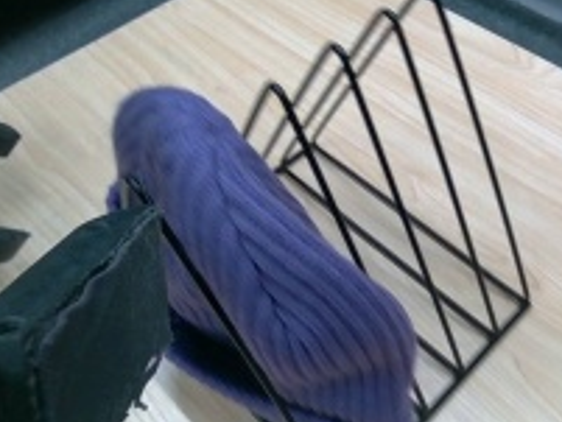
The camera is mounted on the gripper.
the rack at (451, 183) camera range - 285 mm
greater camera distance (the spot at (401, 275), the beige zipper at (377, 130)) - not in this picture
the hat at (283, 266) range from camera - 202 mm
